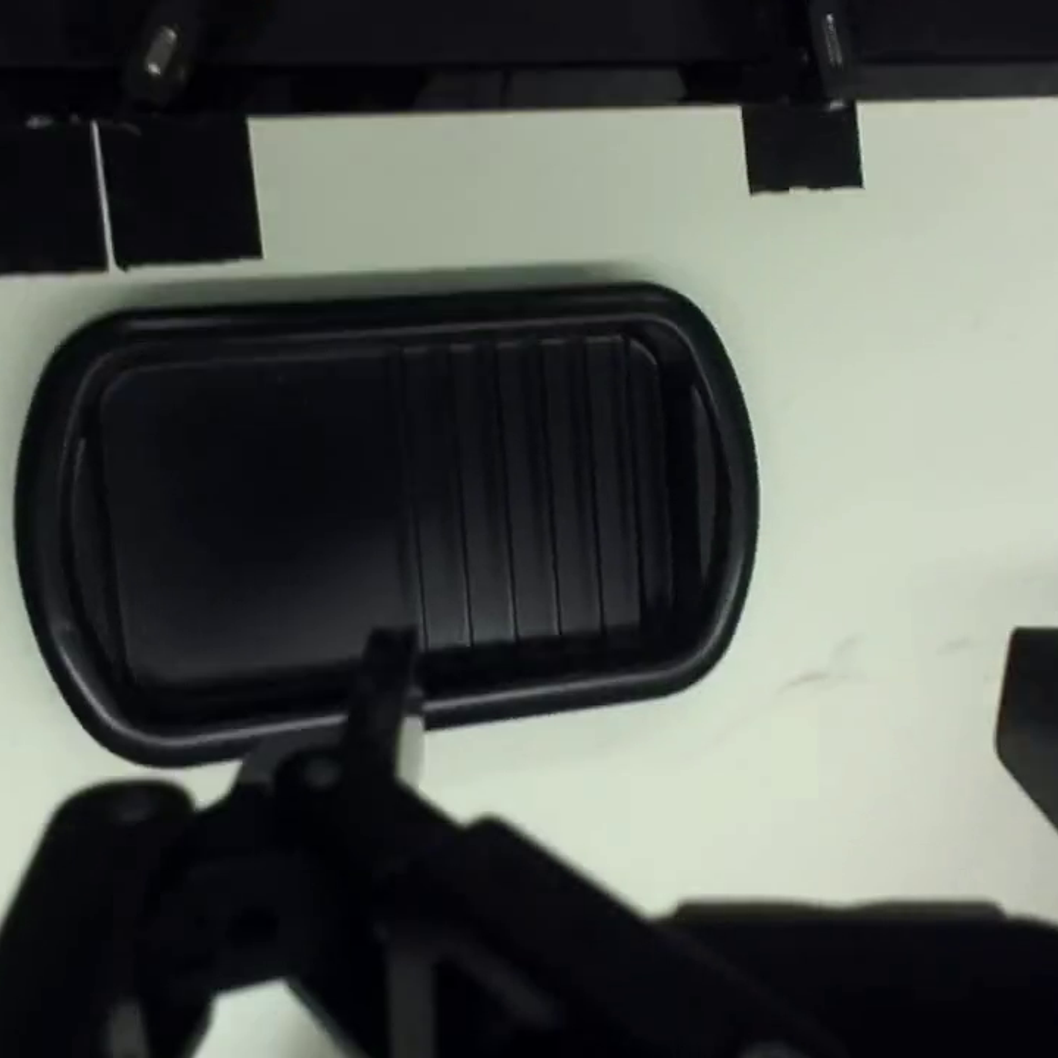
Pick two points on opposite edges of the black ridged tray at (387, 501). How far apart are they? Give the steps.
Real size ~ 26.8 cm
Edges: (17, 546), (757, 496)
Size in pixels = sqrt((757 - 17)**2 + (546 - 496)**2) = 742 px
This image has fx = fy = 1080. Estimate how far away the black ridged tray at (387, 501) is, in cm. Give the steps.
Distance from the camera = focal length * real size / size in pixels = 1080 * 26.8 / 742 = 39.0 cm
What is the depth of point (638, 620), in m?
0.429
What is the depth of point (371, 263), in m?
0.403
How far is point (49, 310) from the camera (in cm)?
37.8
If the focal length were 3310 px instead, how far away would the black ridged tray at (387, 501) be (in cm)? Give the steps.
Distance from the camera = focal length * real size / size in pixels = 3310 * 26.8 / 742 = 119.6 cm
